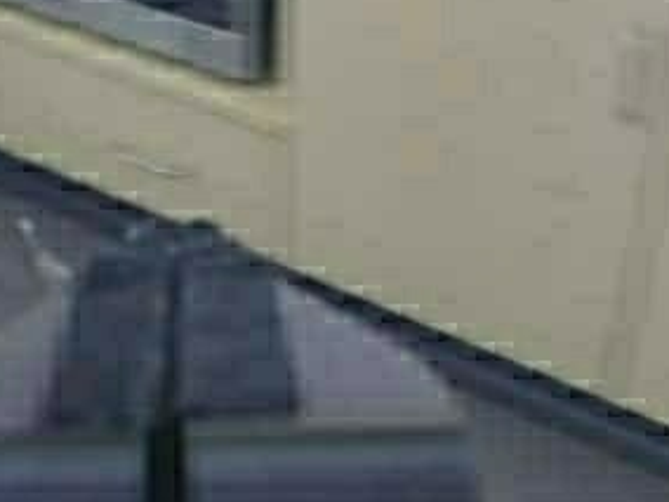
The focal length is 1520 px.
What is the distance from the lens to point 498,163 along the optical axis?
1.760 m

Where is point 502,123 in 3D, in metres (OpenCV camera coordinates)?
(0.190, -0.145, 1.726)

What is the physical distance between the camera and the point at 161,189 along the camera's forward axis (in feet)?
6.757

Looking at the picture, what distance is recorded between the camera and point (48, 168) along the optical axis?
2158 millimetres

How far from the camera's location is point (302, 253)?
1984 millimetres

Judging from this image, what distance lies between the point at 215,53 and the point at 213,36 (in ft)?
0.078

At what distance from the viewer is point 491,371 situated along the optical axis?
75.75 inches

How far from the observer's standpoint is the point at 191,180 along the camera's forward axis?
202.4 centimetres

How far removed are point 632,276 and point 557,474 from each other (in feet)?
0.834

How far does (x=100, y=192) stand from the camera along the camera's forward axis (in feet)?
7.008

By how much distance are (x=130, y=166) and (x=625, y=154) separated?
2.351ft

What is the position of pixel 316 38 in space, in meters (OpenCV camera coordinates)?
(-0.021, -0.252, 1.786)

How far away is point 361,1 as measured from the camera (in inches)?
67.88

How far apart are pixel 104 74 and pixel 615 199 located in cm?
70.7

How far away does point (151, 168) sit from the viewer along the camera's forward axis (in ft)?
6.718

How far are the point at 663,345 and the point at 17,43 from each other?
94.0cm

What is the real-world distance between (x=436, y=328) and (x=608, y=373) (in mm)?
225

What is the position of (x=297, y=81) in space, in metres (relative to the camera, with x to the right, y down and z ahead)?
(-0.045, -0.207, 1.834)
